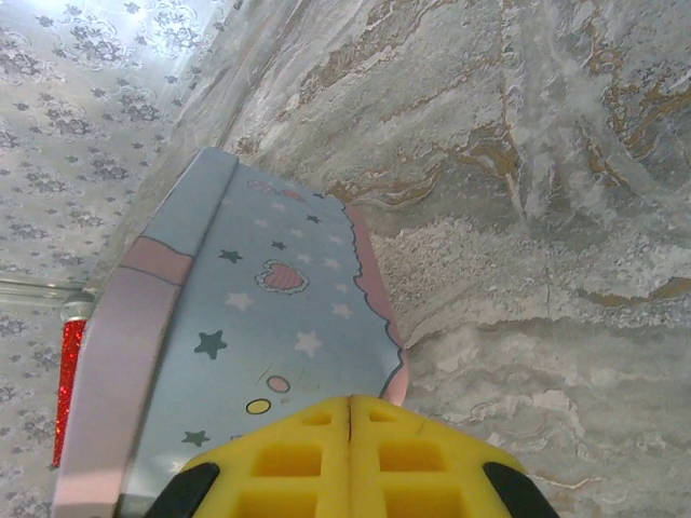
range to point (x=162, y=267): 10 cm
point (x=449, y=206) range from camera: 19 cm
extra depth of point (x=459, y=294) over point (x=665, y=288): 5 cm
